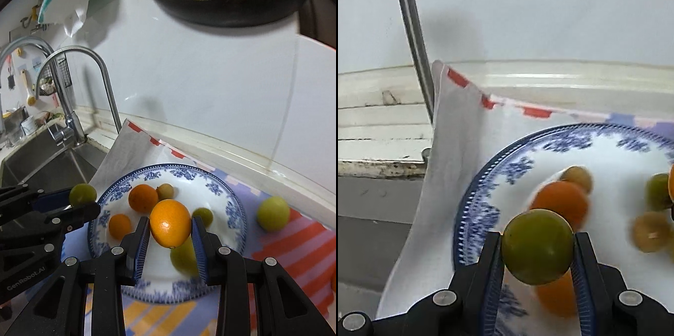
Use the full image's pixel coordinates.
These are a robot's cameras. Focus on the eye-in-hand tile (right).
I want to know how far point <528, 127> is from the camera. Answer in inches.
10.4
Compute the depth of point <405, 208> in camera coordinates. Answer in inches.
10.1
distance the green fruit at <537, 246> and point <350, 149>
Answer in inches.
10.5
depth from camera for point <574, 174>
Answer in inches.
8.3
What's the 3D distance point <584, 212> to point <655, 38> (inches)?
6.7
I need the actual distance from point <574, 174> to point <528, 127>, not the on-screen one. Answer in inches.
2.8
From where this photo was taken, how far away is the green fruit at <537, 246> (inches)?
4.2
